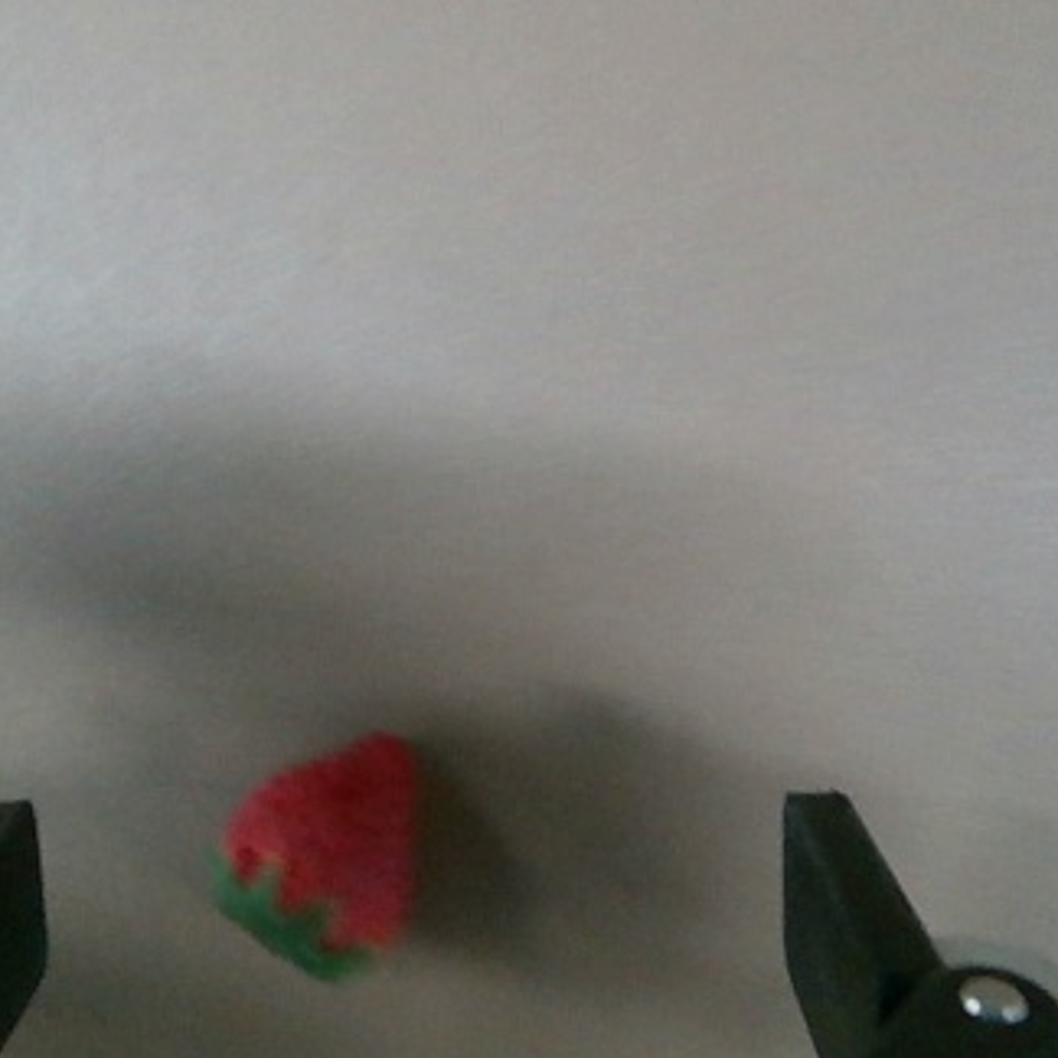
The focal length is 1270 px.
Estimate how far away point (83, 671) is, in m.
0.223
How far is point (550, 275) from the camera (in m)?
0.212
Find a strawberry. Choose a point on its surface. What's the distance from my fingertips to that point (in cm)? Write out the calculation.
Where the fingertips would meet: pixel (414, 821), depth ≈ 16.4 cm
Strawberry: pixel (318, 847), depth ≈ 19.2 cm
Forward = object depth - fingertip depth = 19.2 - 16.4 = 2.8 cm
Right of the fingertips ≈ -1.7 cm
Down from the fingertips ≈ 1.4 cm
Straight-line distance = √(forward² + right² + down²) = √(2.8² + (-1.7)² + 1.4²) = 3.6 cm
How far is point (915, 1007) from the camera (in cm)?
10.5
